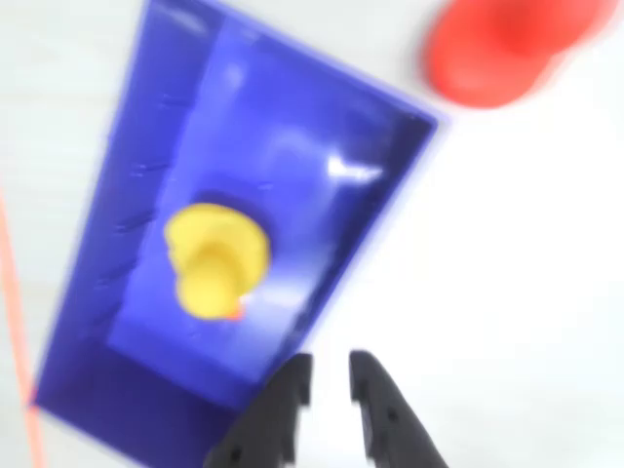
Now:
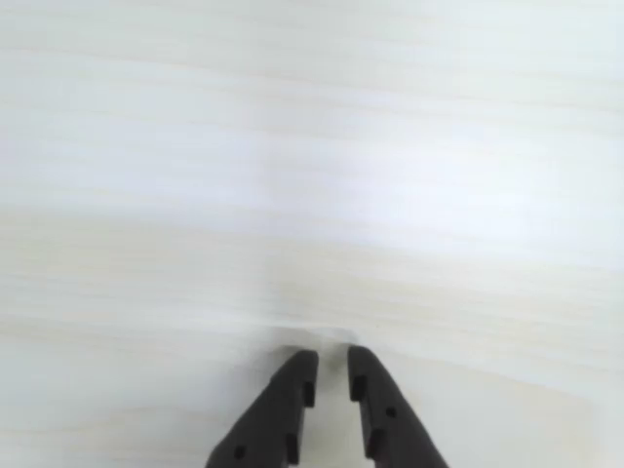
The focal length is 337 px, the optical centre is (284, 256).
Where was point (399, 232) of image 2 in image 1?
[578, 398]
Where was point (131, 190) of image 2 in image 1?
[399, 360]
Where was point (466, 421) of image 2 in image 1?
out of view
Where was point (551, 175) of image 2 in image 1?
out of view
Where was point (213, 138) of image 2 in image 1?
[454, 332]
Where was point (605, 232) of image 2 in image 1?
out of view
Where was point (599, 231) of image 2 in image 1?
out of view
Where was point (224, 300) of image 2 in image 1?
[458, 431]
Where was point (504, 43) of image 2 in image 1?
out of view
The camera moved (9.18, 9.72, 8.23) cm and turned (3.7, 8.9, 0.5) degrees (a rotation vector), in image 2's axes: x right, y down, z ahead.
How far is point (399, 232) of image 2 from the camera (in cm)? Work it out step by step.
Same point in image 1: (578, 398)
Lens distortion: small
Without the rotation = (578, 398) rotated by (-3.7, -8.9, -0.5) degrees = (504, 405)
Shift in y = 405 − 232 = 173 px
Pixels from centre = 405 − 256 = 149 px
Depth = (focal length × move down − pixels from centre × move ahead) ÷ shift = (337 × 9.72 − 149 × 8.23) ÷ 173 = (3275.64 − 1226.27) ÷ 173 = 2049.37 ÷ 173 = 11.8 cm
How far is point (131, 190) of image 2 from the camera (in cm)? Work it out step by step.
Same point in image 1: (399, 360)
Lens distortion: small
Without the rotation = (399, 360) rotated by (-3.7, -8.9, -0.5) degrees = (346, 379)
Shift in x = 346 − 131 = 215 px
Pixels from centre = 346 − 284 = 62 px
Depth = (focal length × move right − pixels from centre × move ahead) ÷ shift = (337 × 9.18 − 62 × 8.23) ÷ 215 = (3093.66 − 510.26) ÷ 215 = 2583.4 ÷ 215 = 12.0 cm
